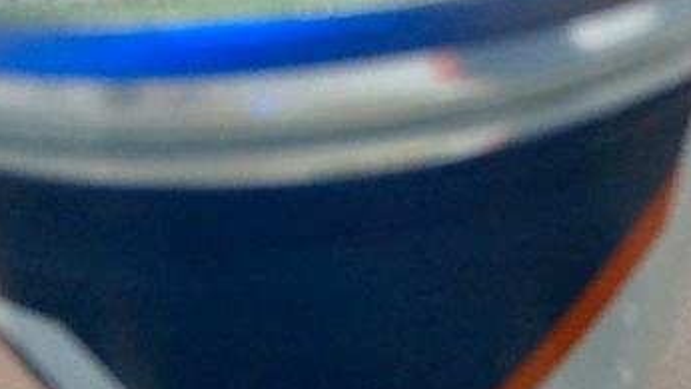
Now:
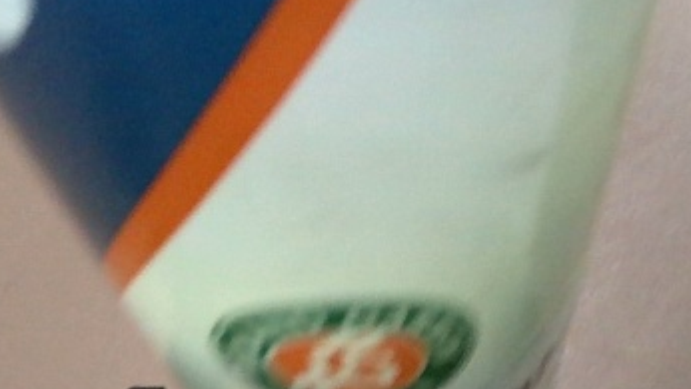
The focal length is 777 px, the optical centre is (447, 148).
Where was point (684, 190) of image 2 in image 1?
out of view
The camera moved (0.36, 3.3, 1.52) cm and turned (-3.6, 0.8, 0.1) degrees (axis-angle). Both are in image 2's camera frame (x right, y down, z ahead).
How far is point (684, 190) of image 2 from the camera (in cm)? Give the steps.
Match in image 1: out of view, so can't triangulate
Estimated depth ≈ 23.9 cm
